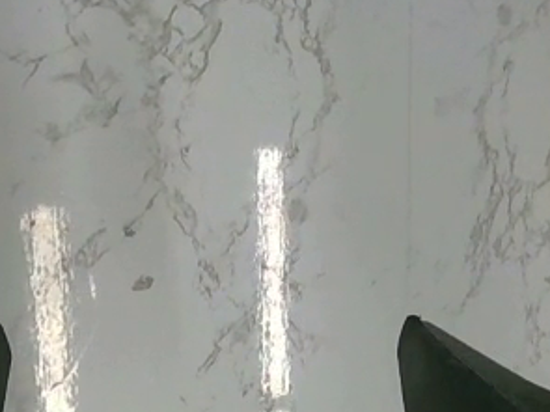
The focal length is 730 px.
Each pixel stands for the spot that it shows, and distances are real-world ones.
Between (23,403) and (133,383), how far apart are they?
5.2 cm

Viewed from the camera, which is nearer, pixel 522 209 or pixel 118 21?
pixel 118 21

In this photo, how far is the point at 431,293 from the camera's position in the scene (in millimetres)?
441

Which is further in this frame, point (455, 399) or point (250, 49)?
point (250, 49)

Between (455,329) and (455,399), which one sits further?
(455,329)

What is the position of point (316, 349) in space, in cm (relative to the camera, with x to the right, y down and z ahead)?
(2.1, 7.7, 39.2)

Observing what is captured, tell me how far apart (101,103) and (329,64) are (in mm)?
129

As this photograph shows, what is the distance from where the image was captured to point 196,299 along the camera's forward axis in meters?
0.35

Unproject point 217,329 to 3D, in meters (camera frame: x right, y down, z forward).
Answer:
(-0.029, 0.061, 0.355)

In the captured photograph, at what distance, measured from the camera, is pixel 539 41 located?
0.49 metres

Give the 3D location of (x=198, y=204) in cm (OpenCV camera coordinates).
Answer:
(-3.7, -0.1, 34.6)

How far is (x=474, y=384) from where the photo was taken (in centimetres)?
11.0

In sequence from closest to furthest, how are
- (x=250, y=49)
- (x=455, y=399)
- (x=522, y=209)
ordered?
(x=455, y=399) → (x=250, y=49) → (x=522, y=209)

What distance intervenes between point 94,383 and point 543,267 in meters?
0.32

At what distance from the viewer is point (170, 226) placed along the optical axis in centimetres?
33.8

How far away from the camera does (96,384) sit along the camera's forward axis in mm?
319

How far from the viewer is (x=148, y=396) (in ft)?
1.10

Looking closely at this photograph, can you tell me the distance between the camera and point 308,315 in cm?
38.8

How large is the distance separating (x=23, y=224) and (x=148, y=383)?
0.10 meters

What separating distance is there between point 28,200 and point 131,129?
0.184ft

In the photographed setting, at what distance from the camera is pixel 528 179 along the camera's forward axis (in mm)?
487

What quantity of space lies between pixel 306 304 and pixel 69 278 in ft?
0.43

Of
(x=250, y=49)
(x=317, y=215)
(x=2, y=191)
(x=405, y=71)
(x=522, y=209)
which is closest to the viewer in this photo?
(x=2, y=191)
